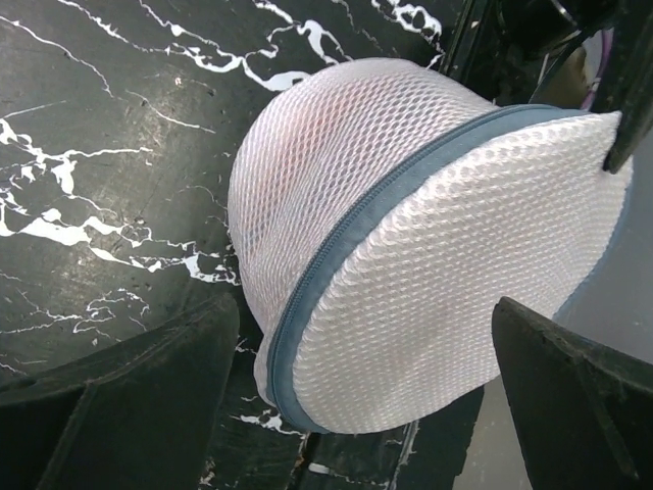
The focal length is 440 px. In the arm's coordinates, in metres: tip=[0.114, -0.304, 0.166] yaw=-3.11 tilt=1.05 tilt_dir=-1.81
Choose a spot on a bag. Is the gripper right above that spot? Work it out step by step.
Bag: pixel (424, 203)
Going straight down, the gripper lands at: (363, 301)
Gap right in the picture ~ 0.002 m
Gap up in the picture ~ 0.027 m
Picture right, in the arm's axes = (cos(yaw), sin(yaw)) = (cos(-3.11), sin(-3.11)) = (-1.000, -0.032)
Picture up, in the arm's axes = (-sin(yaw), cos(yaw)) = (0.032, -1.000)
Move = gap right * picture right + gap up * picture up = 0.002 * (-1.000, -0.032) + 0.027 * (0.032, -1.000) = (-0.001, -0.027) m
Target = tip + move = (0.114, -0.304) + (-0.001, -0.027) = (0.113, -0.331) m
Length of the move = sqrt((-0.001)**2 + (-0.027)**2) = 0.027 m
Lined up (within 0.02 m)? 0.027 >= 0.02, so no
